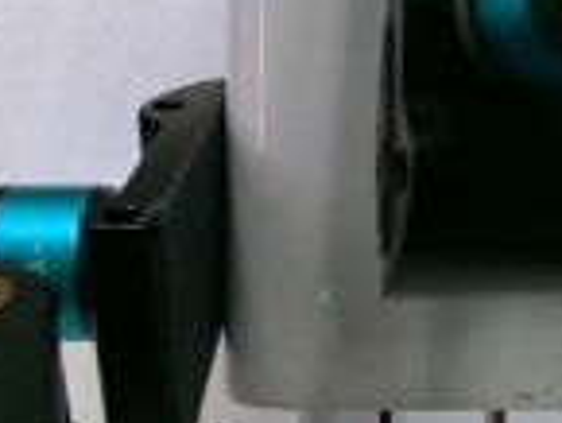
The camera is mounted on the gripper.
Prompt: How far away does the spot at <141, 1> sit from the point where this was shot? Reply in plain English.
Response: The spot at <141, 1> sits 29.2 centimetres from the camera.

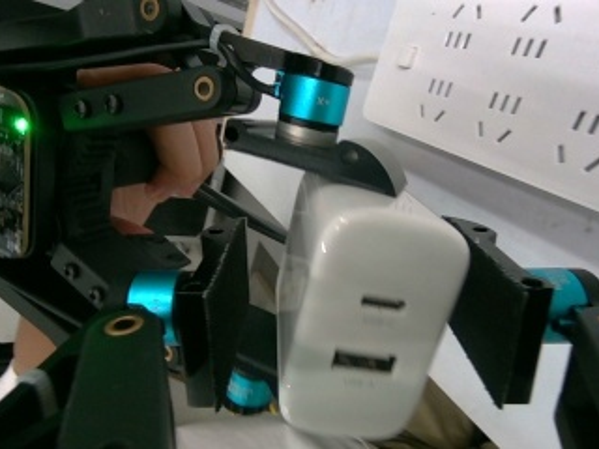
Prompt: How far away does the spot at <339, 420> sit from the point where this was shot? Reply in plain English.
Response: The spot at <339, 420> sits 6.3 centimetres from the camera.

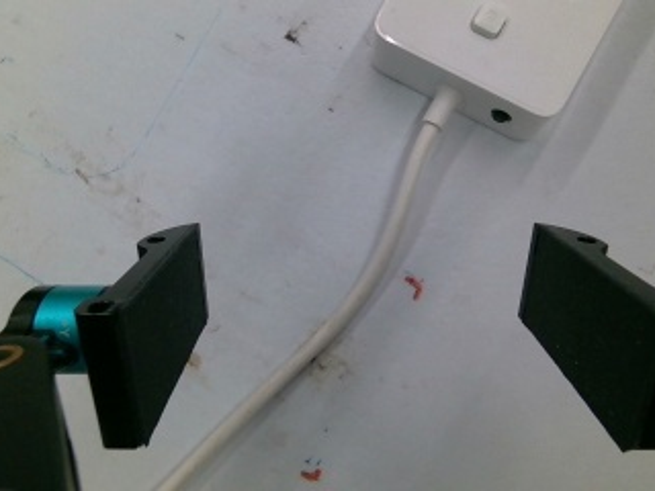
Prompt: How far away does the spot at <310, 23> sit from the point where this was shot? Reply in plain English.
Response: The spot at <310, 23> sits 22.0 centimetres from the camera.

